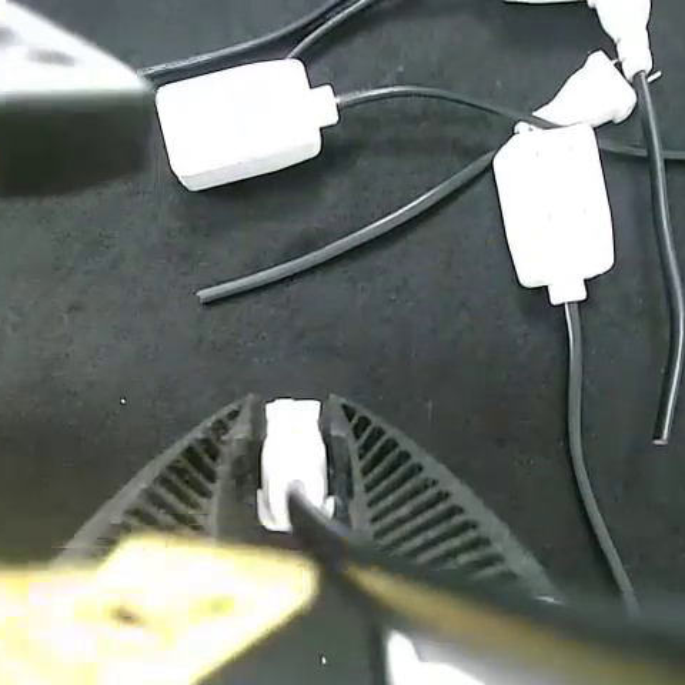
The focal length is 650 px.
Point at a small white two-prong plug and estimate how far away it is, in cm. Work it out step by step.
Location: (290, 465)
Opposite edges: (260, 465), (327, 465)
Size in pixels = 327 − 260 = 67 px
Physical size ≈ 1.2 cm
Distance from the camera = focal length × physical size / size in pixels = 650 × 1.2 / 67 = 11.6 cm
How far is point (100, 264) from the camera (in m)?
0.22
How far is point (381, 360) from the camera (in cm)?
22.1
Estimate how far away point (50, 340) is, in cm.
21.9
